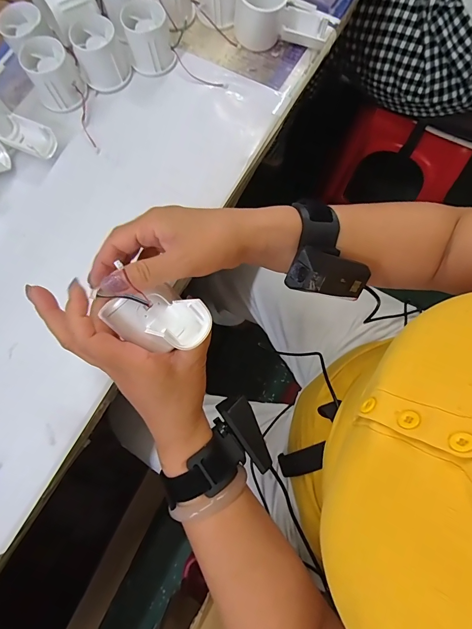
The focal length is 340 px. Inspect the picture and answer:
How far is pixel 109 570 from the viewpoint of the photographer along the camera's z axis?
31.95 inches

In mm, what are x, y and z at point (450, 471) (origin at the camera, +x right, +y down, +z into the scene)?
(116, 84, 183)

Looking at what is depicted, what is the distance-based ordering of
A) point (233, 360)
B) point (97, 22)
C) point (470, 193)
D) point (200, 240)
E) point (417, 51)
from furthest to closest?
point (470, 193) > point (233, 360) > point (417, 51) > point (97, 22) > point (200, 240)

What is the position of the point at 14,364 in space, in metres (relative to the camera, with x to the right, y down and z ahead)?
(-0.224, 0.051, 0.342)

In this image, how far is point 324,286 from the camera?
261 mm

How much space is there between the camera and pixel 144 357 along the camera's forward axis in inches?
10.09

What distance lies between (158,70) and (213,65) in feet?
0.222

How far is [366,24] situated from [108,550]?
49.21 inches

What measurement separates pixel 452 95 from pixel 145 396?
73.0 centimetres

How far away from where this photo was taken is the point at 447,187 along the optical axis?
833 millimetres

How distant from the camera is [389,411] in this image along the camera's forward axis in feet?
0.731

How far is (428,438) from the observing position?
0.197 meters

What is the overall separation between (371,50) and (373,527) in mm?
756

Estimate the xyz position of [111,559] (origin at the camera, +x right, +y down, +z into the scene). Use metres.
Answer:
(-0.304, 0.601, 0.829)

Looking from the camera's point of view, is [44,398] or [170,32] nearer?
[44,398]

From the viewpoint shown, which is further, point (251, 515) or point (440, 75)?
point (440, 75)

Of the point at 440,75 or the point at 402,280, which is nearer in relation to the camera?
the point at 402,280

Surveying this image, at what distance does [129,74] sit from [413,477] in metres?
0.503

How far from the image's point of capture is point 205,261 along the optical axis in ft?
0.825

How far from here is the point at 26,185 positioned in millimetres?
393

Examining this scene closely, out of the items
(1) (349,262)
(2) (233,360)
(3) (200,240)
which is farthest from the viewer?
(2) (233,360)

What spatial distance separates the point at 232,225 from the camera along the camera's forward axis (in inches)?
10.19

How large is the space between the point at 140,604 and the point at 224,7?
1.314 m
